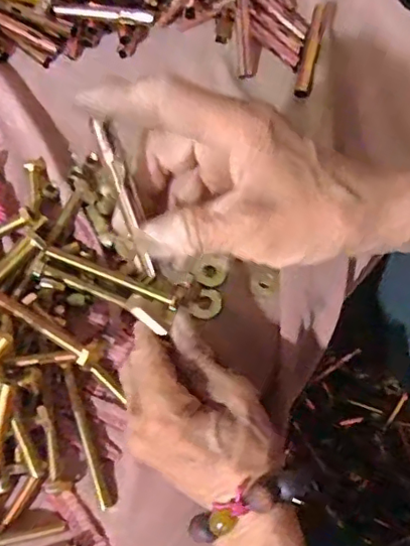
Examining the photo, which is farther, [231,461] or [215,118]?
[231,461]

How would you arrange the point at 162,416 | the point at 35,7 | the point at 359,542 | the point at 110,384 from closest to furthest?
the point at 162,416 < the point at 110,384 < the point at 35,7 < the point at 359,542

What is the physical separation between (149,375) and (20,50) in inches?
13.32

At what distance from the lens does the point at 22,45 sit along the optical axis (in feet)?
1.722

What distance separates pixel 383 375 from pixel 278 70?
43.4cm

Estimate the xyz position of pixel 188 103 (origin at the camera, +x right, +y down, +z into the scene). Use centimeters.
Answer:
(-0.7, -7.7, 27.6)

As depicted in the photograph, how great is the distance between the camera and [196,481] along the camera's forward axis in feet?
1.101

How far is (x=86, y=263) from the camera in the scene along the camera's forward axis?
0.430 metres

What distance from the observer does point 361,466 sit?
686 millimetres

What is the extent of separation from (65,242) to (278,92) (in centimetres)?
21.3

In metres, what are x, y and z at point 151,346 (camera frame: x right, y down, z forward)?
(-0.031, 0.044, 0.344)

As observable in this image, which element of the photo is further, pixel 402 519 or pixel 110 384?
pixel 402 519

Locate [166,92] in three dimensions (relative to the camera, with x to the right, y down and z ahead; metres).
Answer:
(-0.017, -0.082, 0.274)

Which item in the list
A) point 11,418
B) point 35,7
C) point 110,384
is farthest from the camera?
point 35,7

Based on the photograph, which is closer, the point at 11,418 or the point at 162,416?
the point at 162,416

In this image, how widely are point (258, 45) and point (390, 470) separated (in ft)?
1.619

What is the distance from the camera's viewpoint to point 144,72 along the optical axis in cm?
52.5

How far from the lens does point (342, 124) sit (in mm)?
477

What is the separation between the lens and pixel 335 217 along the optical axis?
0.913 ft

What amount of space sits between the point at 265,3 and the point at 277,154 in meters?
0.299

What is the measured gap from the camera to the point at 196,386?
1.141ft

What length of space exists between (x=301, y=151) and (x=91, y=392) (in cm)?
22.4

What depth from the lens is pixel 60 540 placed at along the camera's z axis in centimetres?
36.1
